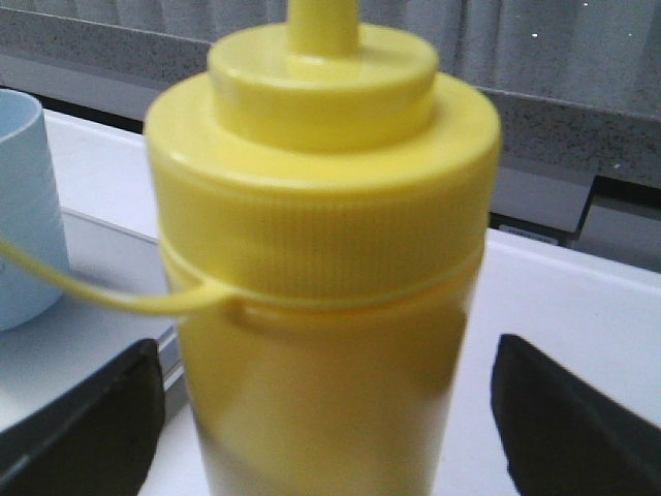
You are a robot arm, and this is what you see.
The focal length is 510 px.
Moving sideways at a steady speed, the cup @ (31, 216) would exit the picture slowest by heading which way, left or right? right
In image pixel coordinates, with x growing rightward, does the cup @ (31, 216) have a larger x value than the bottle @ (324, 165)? no
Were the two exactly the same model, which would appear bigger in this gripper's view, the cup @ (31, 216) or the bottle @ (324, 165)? the bottle
